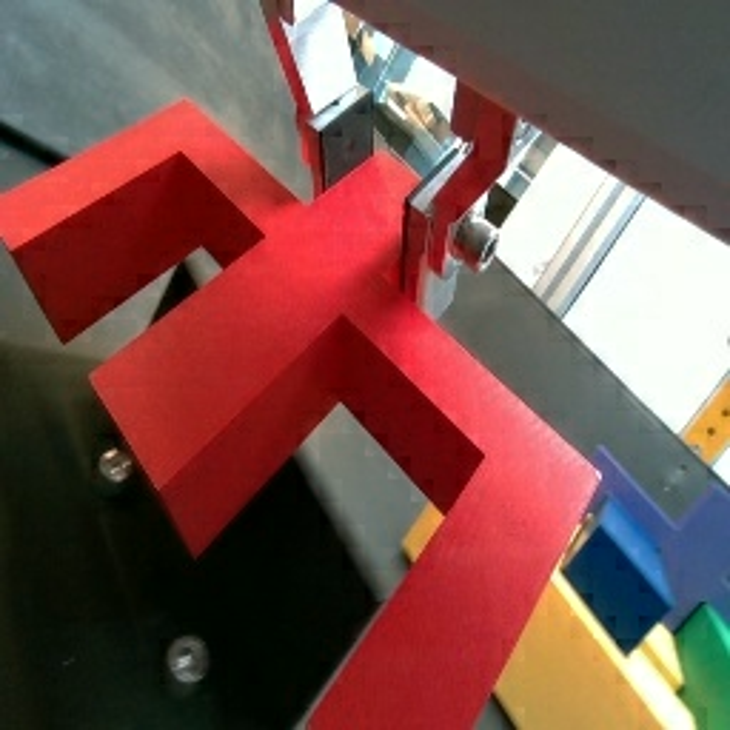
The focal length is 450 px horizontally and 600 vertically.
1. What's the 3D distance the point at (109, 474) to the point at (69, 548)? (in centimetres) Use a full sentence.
Taking depth into account, the point at (109, 474) and the point at (69, 548) are 1.9 centimetres apart.
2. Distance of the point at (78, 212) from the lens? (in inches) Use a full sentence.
The camera is separated from the point at (78, 212) by 4.9 inches.
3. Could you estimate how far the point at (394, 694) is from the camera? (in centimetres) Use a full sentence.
The range from the camera to the point at (394, 694) is 7.1 centimetres.
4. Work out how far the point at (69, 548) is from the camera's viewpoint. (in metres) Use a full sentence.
In this image, the depth of the point at (69, 548) is roughly 0.114 metres.
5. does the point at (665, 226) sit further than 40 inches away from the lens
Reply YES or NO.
NO
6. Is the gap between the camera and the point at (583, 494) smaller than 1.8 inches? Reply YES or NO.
NO
